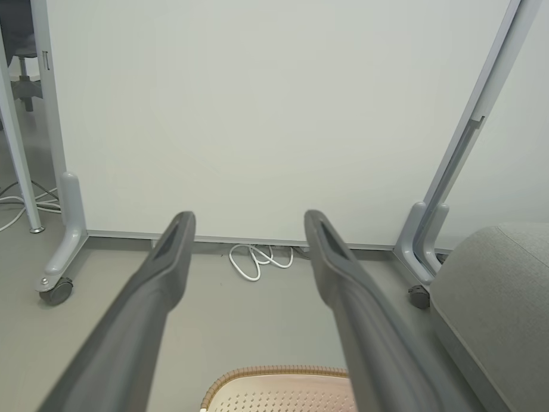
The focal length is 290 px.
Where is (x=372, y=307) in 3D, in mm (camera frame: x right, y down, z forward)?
(21, 22, 64)

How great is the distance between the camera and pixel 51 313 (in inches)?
23.77

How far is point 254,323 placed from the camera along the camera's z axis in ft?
2.253

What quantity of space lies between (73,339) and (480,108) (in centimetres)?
108.9

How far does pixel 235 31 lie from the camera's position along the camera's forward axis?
1.875 ft

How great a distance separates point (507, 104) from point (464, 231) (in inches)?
15.78

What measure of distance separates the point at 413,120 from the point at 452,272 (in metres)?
0.371

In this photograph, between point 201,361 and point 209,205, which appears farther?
point 209,205

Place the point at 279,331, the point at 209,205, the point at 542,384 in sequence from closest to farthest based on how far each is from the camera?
the point at 542,384 → the point at 279,331 → the point at 209,205

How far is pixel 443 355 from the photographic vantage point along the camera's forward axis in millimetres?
703

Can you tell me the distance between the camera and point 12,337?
54.1 cm

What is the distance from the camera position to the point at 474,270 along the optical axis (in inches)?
23.21

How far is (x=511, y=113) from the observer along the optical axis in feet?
2.487

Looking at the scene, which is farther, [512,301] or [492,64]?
[492,64]

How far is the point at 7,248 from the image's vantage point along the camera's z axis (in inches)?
28.94

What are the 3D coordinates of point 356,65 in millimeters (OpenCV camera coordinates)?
(181, -313, 642)

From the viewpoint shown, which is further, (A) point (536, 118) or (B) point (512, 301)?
(A) point (536, 118)

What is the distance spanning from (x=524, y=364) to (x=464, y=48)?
64.4cm

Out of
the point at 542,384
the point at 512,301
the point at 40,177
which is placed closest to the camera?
the point at 542,384

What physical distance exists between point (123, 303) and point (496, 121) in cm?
96.1

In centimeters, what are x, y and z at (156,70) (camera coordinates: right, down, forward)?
(-24.7, -28.4, 58.2)

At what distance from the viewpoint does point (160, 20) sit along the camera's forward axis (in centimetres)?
53.9

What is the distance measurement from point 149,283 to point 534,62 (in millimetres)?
979
